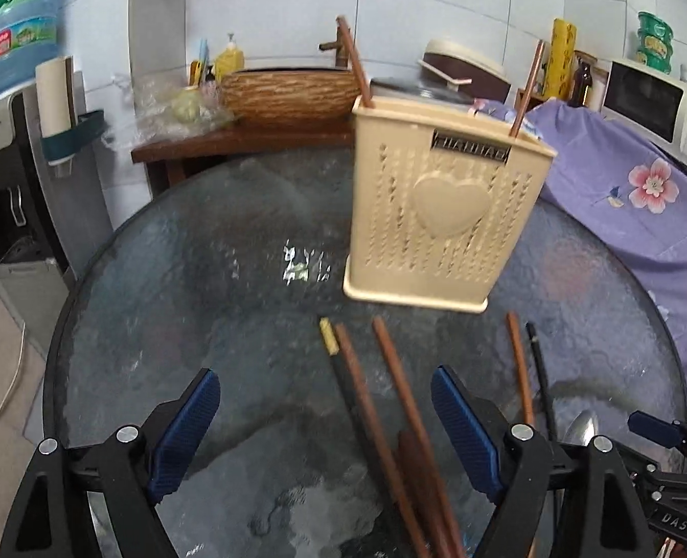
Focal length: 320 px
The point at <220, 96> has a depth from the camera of 27.7 in.
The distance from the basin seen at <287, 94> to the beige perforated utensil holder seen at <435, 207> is 22.5 in.
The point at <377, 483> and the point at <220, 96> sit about 35.4 in from each other.
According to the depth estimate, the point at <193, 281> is 10.7 in from the camera.
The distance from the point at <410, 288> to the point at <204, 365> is 6.9 in.
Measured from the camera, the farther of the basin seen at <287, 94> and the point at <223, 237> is the basin seen at <287, 94>.
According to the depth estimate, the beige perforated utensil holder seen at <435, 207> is 8.0 in from the camera.
